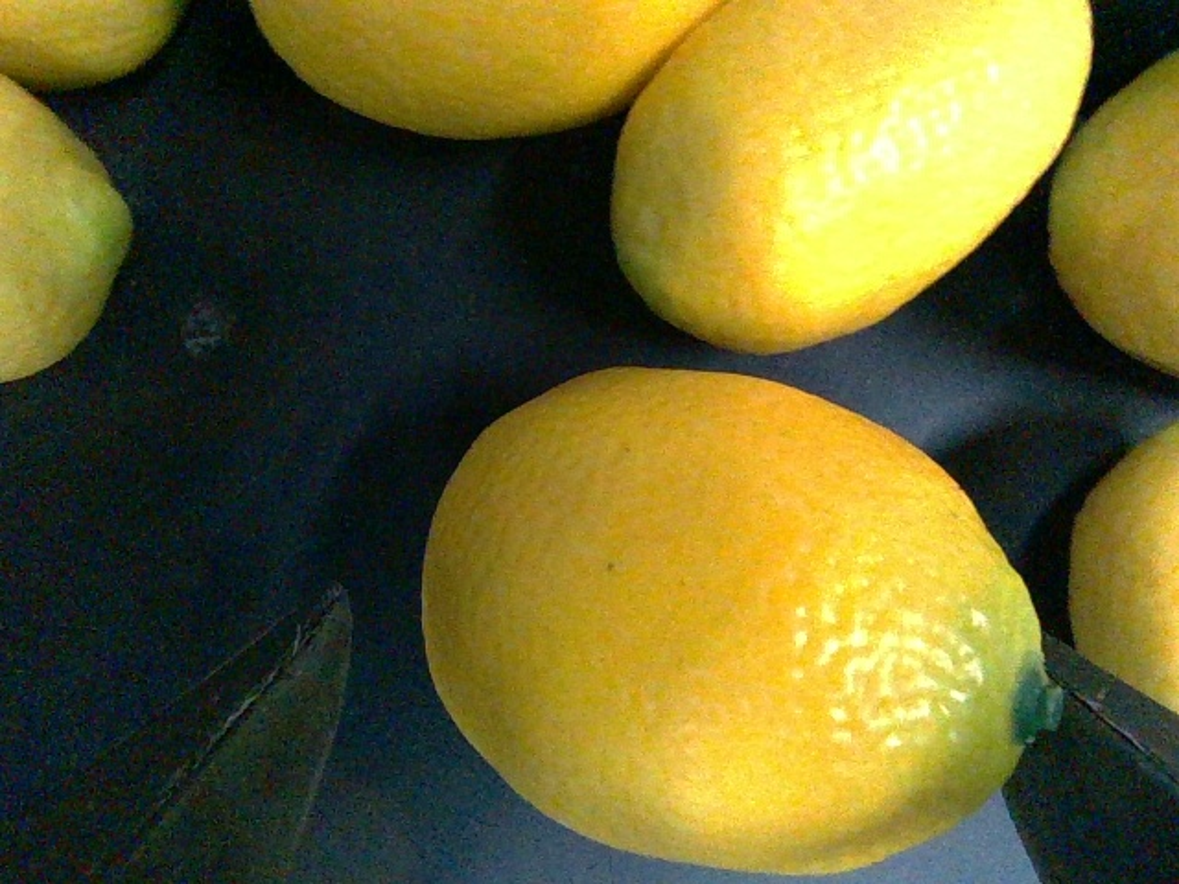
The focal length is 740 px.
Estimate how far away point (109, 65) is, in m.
0.13
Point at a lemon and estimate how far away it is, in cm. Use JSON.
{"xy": [719, 617], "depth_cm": 7.5}
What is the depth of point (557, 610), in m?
0.08
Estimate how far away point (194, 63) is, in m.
0.15
